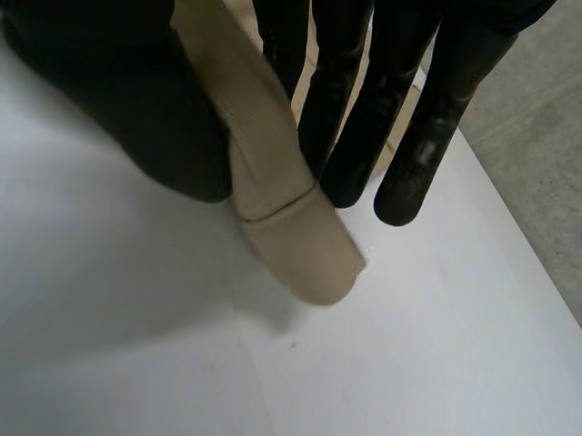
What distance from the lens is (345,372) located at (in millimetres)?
163

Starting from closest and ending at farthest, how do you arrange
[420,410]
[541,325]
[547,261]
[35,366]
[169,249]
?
[35,366], [169,249], [420,410], [541,325], [547,261]

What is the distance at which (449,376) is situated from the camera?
21.7cm

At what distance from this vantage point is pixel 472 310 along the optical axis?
284 millimetres

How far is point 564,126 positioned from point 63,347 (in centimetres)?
63.6

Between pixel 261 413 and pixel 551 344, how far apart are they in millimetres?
384

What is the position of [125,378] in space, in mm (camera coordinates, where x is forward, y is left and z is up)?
(105, 48, -49)

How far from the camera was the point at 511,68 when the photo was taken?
555 millimetres

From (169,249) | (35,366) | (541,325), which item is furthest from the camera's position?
(541,325)

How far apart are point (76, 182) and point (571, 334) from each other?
0.558 metres

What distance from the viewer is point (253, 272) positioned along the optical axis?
0.505ft

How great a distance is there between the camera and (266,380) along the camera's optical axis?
135 millimetres

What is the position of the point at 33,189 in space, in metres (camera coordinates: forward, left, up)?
(0.114, 0.082, 0.008)

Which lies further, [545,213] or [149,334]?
[545,213]

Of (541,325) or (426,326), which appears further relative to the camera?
(541,325)

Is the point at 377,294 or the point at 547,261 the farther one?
the point at 547,261

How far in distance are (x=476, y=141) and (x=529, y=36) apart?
166 millimetres

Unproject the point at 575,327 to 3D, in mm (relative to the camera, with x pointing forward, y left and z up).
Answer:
(471, -381, -149)

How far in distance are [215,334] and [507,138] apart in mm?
590

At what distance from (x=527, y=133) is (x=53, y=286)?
0.631 metres

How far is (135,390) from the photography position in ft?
0.347

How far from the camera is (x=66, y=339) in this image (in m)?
0.101

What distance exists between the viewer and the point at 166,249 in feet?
0.436
